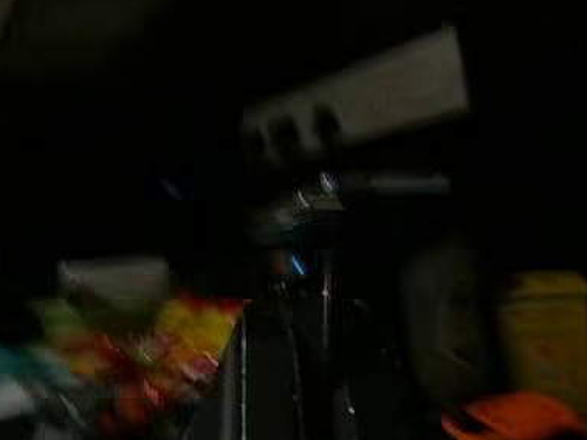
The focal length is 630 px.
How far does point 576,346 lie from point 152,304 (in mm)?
659

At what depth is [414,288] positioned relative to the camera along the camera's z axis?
1.508 feet

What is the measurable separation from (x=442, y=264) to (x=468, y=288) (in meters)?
0.031

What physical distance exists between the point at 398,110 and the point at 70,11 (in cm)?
52.6

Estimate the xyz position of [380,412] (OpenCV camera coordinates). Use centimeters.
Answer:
(1.0, 2.3, 7.6)

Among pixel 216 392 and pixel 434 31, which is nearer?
pixel 216 392

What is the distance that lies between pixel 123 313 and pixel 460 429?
2.194 ft

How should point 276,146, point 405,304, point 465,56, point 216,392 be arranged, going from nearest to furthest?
point 216,392
point 405,304
point 465,56
point 276,146

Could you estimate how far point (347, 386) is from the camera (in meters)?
0.079

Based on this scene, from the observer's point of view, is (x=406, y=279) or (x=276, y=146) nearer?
(x=406, y=279)

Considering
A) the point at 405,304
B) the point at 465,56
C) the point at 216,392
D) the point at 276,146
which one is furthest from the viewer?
the point at 276,146

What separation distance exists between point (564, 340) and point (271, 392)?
0.467 m

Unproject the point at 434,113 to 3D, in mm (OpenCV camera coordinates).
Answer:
(144, -111, 654)

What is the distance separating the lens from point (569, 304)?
1.604 ft

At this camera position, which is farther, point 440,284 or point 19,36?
point 19,36

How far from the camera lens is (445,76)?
638mm

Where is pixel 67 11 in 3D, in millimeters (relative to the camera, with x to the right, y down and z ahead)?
(-335, -310, 889)

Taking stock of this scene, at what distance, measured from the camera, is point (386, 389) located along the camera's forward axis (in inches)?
3.13

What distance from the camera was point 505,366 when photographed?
50.4 centimetres

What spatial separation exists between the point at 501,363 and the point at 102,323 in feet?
2.189

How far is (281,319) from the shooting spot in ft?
0.297

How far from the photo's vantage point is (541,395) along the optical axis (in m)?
0.496

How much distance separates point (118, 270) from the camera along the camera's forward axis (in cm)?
94.6
